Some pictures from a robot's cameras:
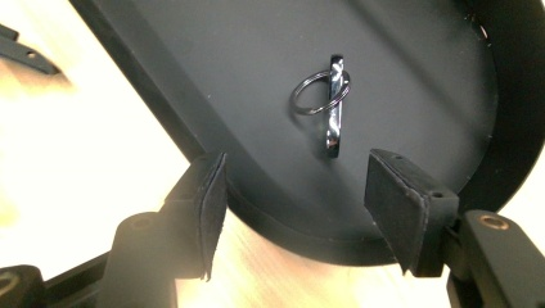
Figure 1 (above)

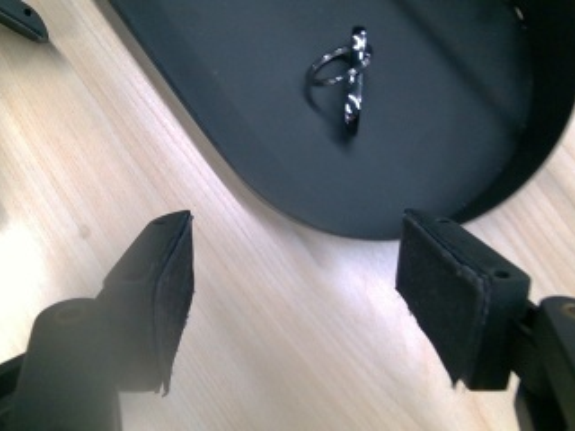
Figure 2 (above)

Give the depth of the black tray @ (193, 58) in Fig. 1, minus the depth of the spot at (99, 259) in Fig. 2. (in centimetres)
-2.9 centimetres

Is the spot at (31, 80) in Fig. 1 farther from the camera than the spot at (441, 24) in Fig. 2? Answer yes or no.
No

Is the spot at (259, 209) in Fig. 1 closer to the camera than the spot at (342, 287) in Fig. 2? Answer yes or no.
Yes

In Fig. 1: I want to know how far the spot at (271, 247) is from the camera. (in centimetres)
14.4 centimetres

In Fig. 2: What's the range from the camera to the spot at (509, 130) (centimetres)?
18.3 centimetres

